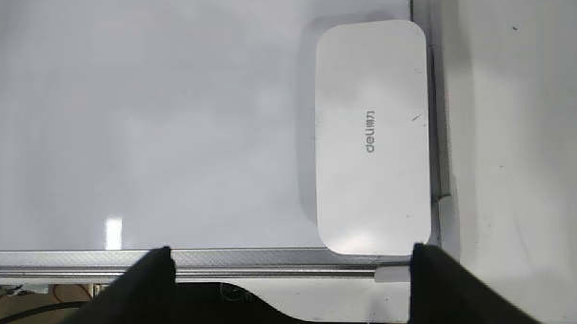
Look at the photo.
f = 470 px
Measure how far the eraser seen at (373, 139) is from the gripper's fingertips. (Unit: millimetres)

The fingertips are 155 millimetres from the eraser seen at (373, 139).

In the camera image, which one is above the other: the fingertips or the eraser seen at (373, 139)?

The eraser seen at (373, 139) appears above the fingertips in the camera image.

